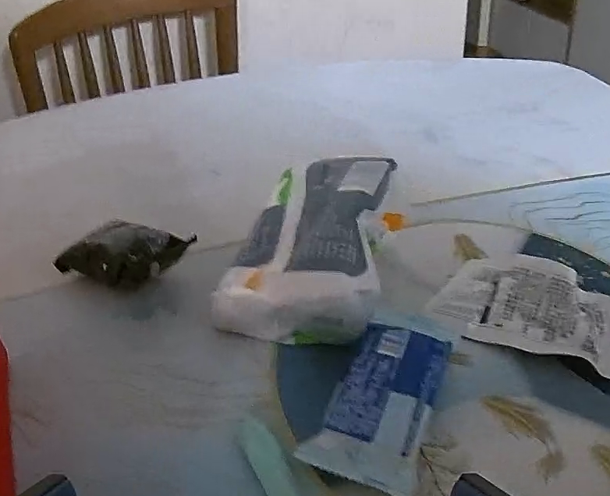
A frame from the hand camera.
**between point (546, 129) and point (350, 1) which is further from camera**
point (350, 1)

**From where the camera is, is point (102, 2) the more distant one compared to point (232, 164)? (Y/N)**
Y.

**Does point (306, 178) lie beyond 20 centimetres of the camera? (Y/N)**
Y.

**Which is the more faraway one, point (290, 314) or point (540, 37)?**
point (540, 37)

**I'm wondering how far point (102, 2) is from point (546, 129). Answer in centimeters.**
83.8

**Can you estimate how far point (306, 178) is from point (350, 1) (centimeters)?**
106.3

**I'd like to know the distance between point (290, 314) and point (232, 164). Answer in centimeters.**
20.4

